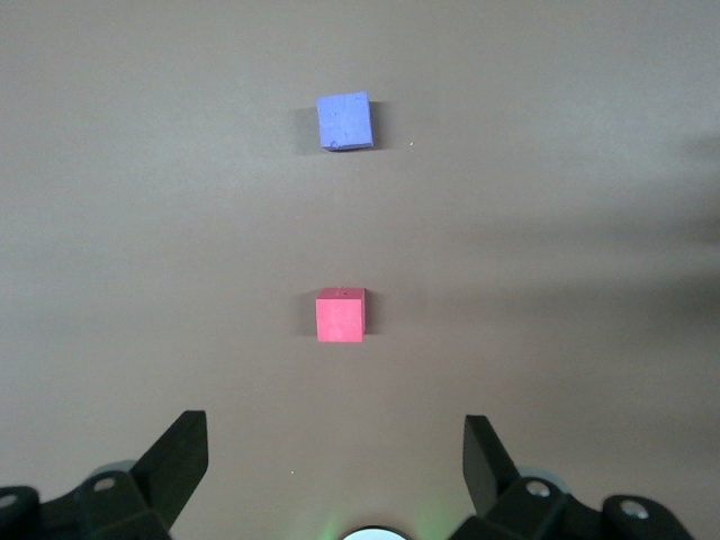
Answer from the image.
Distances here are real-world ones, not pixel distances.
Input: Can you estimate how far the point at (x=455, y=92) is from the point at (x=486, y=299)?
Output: roughly 280 mm
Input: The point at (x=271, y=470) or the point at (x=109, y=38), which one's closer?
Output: the point at (x=109, y=38)
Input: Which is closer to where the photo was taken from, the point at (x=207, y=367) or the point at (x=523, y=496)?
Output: the point at (x=523, y=496)
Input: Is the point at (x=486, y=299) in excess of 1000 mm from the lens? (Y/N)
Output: N
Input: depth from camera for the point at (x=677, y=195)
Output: roughly 568 mm
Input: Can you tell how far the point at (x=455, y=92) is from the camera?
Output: roughly 559 mm
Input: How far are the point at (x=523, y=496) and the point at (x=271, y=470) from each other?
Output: roughly 671 mm
